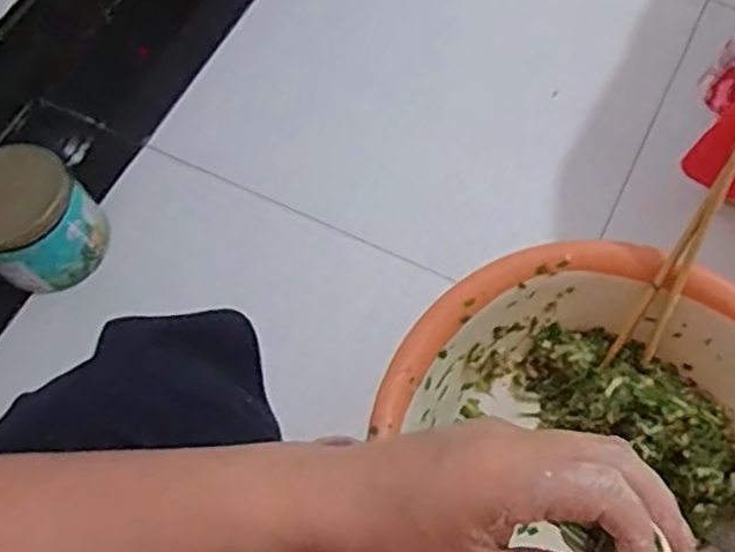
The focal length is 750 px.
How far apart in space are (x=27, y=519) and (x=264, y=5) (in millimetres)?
925

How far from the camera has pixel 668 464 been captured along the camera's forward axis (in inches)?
20.07

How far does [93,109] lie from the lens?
116.5cm

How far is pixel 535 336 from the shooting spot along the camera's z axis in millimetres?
544

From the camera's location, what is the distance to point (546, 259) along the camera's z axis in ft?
1.609

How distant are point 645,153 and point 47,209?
0.732m

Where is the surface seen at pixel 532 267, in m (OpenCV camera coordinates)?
(0.112, -0.005, 0.490)

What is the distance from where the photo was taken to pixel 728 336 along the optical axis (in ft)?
1.588

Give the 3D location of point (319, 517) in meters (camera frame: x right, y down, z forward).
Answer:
(-0.016, 0.089, 0.276)

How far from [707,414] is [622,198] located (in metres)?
0.518

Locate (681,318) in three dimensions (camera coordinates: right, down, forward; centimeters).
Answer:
(22.2, 3.0, 50.3)

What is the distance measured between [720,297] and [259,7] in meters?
0.833

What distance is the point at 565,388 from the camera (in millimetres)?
542

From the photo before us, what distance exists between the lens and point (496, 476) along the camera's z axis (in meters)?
0.255

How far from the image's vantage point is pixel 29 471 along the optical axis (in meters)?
0.321

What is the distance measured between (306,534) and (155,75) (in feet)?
3.551

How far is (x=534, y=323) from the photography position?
21.09 inches
